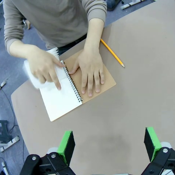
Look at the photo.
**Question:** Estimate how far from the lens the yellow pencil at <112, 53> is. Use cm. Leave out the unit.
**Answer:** 48.1

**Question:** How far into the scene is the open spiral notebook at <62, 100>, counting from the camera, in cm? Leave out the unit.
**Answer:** 48.8

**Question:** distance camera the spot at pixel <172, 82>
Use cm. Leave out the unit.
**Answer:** 38.6

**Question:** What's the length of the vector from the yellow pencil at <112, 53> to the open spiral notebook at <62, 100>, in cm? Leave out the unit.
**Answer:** 25.7

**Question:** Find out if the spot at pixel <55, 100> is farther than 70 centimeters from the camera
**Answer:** No

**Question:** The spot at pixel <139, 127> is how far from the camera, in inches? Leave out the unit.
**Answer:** 15.0

